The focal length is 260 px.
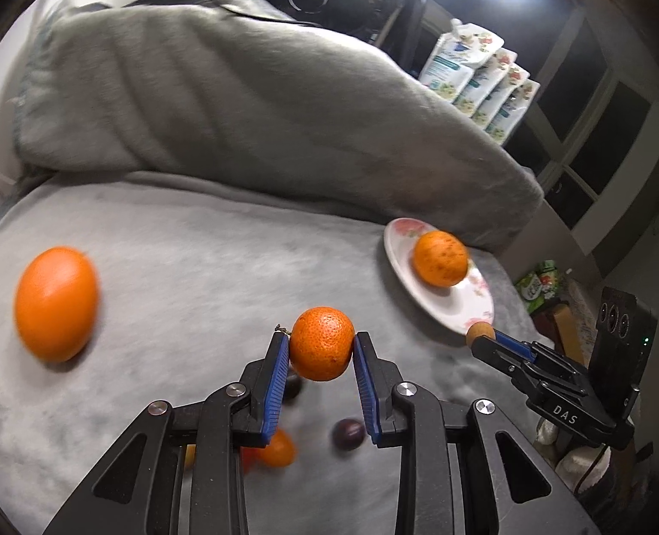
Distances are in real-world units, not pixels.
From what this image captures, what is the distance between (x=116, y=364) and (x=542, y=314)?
1011 mm

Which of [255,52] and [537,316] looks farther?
[537,316]

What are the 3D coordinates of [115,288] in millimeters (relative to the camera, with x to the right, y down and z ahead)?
(-161, 15, 149)

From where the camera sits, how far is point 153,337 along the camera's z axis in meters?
0.145

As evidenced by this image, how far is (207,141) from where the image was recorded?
8.43 inches

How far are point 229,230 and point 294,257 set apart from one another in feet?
0.226

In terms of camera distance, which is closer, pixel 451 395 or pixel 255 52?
pixel 255 52

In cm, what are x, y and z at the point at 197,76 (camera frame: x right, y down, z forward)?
(-11.2, -16.5, 16.1)

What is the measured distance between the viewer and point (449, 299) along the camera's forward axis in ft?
1.040

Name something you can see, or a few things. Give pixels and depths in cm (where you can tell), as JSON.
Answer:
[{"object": "blanket", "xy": [189, 261], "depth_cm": 19.6}, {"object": "grey pillow", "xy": [240, 112], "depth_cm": 19.9}, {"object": "small tangerine", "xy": [322, 344], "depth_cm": 11.2}, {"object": "large orange", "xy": [55, 303]}]

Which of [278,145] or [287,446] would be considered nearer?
[287,446]

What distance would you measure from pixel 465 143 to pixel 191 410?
1.227 ft

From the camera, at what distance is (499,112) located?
0.440m

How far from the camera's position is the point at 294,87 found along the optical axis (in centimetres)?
19.1

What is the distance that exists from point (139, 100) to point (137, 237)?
13.4cm

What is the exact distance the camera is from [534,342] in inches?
7.48

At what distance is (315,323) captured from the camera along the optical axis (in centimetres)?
11.7

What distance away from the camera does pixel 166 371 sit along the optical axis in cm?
13.6
